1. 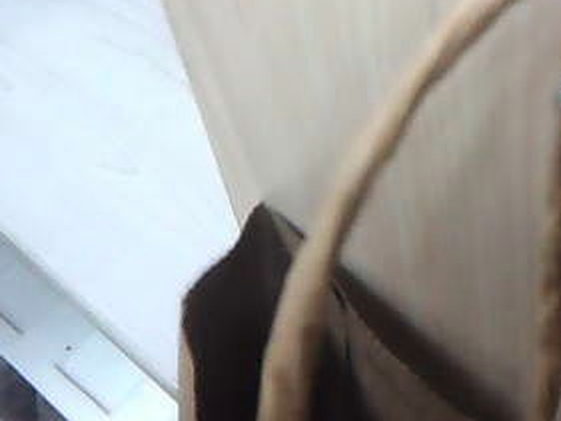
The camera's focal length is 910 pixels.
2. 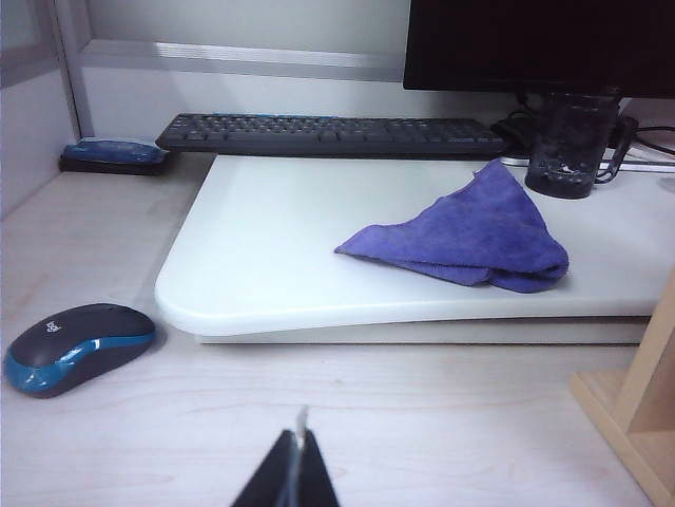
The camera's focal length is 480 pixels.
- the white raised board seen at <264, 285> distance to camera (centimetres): 35.0
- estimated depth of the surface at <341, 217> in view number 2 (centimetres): 46.1
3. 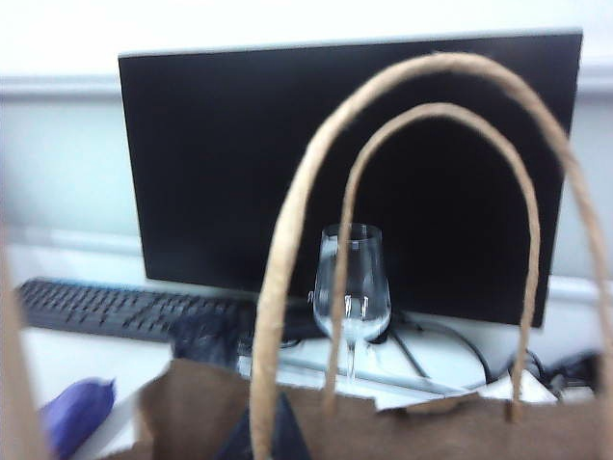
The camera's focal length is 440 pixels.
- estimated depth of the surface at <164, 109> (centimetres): 59.4
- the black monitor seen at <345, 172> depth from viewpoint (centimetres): 54.5
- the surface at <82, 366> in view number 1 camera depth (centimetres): 66.9
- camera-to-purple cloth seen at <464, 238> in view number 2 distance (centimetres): 36.9
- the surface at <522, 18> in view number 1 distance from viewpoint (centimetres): 9.3
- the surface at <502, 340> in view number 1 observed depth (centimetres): 14.3
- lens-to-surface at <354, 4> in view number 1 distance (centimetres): 11.3
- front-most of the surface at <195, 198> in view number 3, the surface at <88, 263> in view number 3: surface at <195, 198> in view number 3
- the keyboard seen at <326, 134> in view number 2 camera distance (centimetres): 63.2
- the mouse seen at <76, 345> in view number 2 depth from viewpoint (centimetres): 31.8
